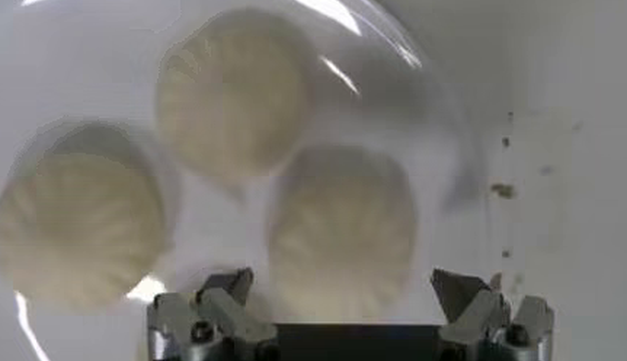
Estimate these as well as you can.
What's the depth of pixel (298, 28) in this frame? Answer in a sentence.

I'd estimate 25.4cm.

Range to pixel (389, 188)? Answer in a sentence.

I'd say 27.2cm.

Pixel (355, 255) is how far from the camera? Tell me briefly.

27.0cm or so.

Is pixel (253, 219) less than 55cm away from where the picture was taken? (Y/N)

Y

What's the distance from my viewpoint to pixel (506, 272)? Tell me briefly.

Somewhere near 28.9cm.

